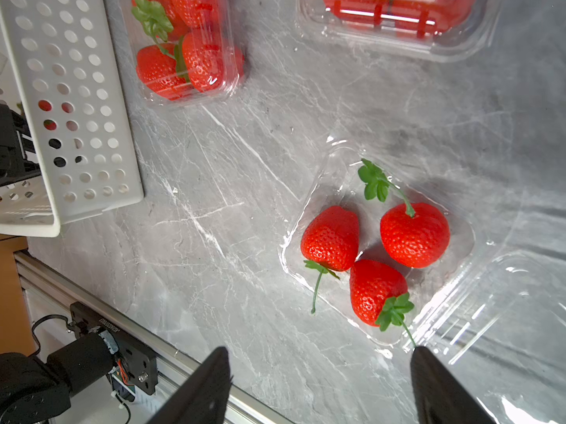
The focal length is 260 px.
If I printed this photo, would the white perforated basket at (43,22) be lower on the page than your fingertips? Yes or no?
No
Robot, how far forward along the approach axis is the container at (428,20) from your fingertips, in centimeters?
8.5
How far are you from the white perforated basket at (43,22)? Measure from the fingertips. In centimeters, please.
32.8
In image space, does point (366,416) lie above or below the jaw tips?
Below
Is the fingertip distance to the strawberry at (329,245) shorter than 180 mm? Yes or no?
Yes
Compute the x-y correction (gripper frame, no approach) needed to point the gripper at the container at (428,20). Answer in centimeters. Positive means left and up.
(-4.9, 10.7)
